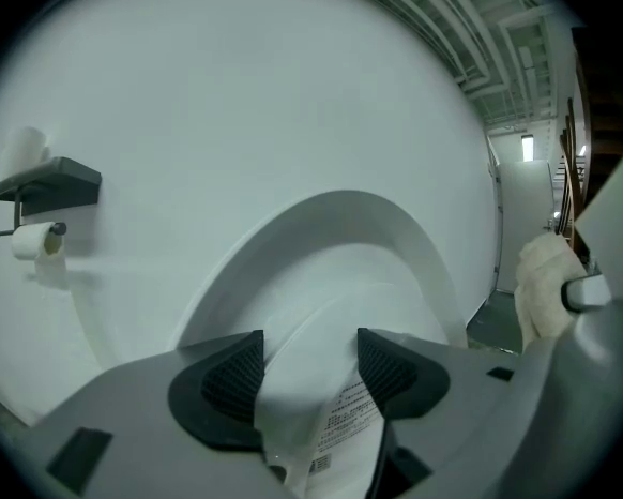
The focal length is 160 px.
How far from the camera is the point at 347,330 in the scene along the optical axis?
0.440 feet

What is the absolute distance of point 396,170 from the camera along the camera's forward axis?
0.296m

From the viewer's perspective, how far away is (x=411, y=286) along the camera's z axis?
18.2 cm

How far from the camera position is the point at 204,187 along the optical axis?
0.154 m

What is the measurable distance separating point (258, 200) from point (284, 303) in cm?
12.4

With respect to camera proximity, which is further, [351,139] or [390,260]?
[351,139]

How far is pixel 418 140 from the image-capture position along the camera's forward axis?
0.366 meters

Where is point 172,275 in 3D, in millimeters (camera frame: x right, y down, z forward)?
(-131, 24, 123)

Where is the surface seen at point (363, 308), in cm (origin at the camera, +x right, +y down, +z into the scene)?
(5.0, 5.7, 14.5)

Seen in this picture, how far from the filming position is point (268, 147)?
190 mm

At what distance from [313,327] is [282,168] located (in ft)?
0.615

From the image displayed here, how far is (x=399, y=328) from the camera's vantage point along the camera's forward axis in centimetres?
16.5

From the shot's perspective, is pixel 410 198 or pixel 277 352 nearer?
pixel 277 352

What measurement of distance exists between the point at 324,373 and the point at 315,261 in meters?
0.097

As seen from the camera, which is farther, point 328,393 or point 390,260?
point 390,260

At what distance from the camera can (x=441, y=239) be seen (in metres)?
0.360

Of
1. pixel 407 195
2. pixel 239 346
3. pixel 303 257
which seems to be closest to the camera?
pixel 239 346

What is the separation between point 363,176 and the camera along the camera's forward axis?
0.834ft

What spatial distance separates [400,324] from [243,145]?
0.295m

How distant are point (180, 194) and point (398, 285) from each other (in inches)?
10.47

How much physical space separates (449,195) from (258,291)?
22.96 inches

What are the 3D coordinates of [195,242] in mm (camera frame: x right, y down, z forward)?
(-117, -8, 142)

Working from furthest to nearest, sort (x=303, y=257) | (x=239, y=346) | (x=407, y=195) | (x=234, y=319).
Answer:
(x=407, y=195) > (x=303, y=257) > (x=234, y=319) > (x=239, y=346)
